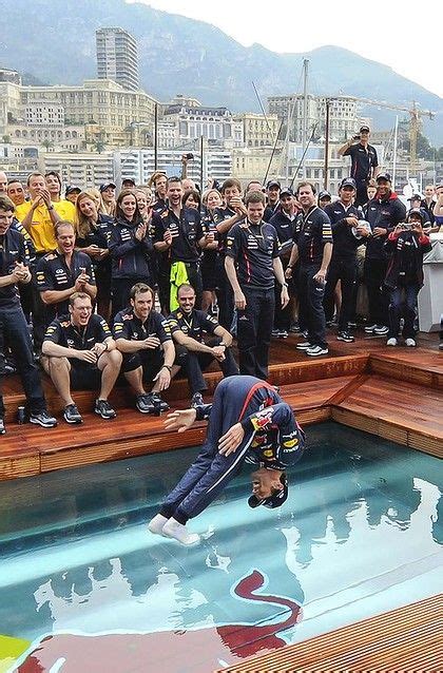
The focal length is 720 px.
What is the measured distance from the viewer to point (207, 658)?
3.04 meters

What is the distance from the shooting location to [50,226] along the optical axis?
6352mm

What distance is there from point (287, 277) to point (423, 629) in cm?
487

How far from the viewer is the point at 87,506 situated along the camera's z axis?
15.0 feet

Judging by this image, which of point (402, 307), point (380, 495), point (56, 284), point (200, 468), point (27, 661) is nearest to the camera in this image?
point (27, 661)

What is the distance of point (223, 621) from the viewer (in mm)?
3336

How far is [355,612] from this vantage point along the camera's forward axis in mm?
3389

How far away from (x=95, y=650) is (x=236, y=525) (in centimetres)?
138

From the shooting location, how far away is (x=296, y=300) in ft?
26.9

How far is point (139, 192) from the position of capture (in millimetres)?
6289

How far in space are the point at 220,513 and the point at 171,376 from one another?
1585mm

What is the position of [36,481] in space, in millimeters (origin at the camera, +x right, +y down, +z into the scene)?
(-1247, 977, 4879)

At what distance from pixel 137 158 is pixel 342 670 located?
41.6m

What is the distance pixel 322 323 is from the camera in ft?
23.0

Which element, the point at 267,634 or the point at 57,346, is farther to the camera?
the point at 57,346

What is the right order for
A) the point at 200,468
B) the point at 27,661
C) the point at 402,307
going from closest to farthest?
the point at 27,661, the point at 200,468, the point at 402,307

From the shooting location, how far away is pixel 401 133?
218ft

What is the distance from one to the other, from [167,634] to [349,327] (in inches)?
201

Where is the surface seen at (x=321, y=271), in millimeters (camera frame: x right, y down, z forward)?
(921, -599, 6691)

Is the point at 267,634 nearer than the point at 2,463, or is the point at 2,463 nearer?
the point at 267,634

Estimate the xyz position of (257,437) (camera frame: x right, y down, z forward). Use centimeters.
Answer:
(19, 54, 385)

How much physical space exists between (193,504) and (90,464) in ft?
4.75
